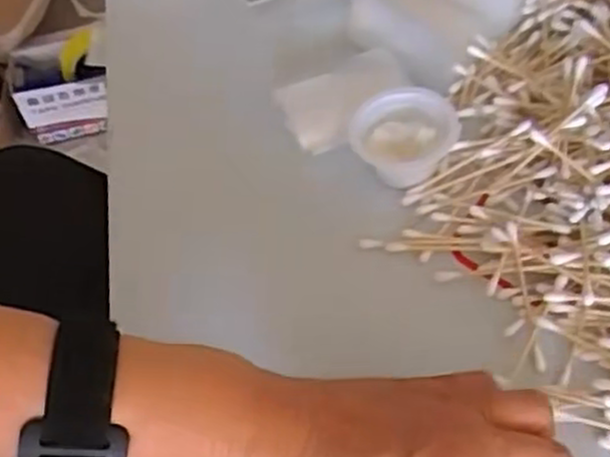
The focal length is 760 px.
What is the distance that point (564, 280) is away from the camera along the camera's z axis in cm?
36.4

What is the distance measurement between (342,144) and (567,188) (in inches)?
4.66

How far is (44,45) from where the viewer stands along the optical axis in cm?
99.1

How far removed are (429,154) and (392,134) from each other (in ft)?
0.07

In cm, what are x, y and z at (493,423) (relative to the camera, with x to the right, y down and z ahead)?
(7.2, 7.5, 28.8)

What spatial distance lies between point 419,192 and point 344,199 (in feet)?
0.13

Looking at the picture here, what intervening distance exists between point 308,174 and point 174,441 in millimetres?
194

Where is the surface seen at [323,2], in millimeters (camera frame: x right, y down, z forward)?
(11, -138, 479)

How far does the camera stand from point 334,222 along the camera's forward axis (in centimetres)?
40.3

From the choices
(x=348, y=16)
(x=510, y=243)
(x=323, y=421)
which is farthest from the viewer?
(x=348, y=16)

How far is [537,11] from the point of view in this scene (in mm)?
454

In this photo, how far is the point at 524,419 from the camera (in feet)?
0.95

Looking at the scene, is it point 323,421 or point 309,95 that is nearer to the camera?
point 323,421

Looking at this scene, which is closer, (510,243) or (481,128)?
(510,243)

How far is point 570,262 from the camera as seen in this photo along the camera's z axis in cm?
36.3

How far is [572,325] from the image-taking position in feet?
1.18

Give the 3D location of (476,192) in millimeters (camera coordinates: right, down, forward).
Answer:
(90, -18, 402)

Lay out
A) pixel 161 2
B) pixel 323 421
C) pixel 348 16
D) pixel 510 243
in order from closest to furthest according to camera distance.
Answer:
pixel 323 421 < pixel 510 243 < pixel 348 16 < pixel 161 2

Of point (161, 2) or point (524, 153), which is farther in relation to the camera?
point (161, 2)

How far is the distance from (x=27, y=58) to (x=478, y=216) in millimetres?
767

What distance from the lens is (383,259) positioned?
0.39 meters

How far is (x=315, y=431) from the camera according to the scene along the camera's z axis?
269 mm

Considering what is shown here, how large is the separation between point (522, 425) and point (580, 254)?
10.7 cm
